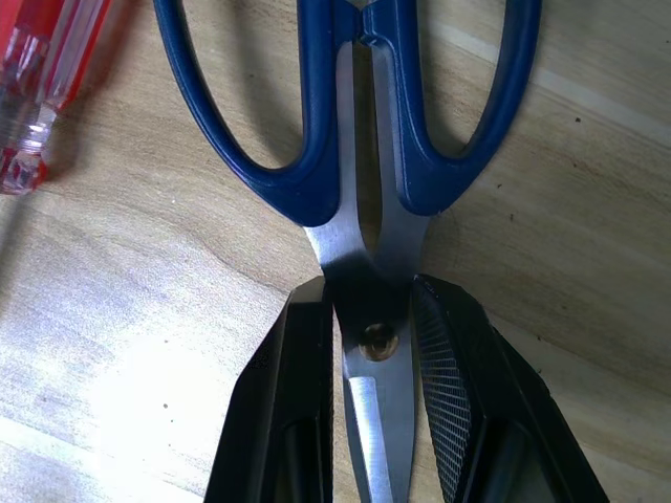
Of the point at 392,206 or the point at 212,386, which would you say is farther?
the point at 212,386

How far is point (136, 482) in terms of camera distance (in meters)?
0.120

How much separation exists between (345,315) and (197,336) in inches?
1.77

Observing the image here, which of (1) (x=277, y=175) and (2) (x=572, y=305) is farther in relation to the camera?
(2) (x=572, y=305)

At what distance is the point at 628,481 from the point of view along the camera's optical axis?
0.387ft

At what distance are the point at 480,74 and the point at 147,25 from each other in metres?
0.084

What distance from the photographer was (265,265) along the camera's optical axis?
11.1 cm

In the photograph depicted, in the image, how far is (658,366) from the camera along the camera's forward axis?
0.374ft

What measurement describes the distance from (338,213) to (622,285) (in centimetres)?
8.2

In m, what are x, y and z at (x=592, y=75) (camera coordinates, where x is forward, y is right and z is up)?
(0.103, 0.065, 0.045)

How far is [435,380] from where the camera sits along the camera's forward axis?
0.080 m

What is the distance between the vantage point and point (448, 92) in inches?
4.08

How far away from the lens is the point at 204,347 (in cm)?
11.5

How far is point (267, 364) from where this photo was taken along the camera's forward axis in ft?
0.231

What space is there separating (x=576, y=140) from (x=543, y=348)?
5.6 cm

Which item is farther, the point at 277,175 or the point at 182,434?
the point at 182,434

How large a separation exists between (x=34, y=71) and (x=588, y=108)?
0.451 feet

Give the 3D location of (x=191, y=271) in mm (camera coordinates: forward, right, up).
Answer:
(113, -39, -5)

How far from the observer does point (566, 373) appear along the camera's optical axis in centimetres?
11.5

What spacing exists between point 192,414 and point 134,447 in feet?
0.068

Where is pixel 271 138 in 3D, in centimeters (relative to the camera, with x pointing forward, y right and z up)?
(10.6, -1.6, 2.9)
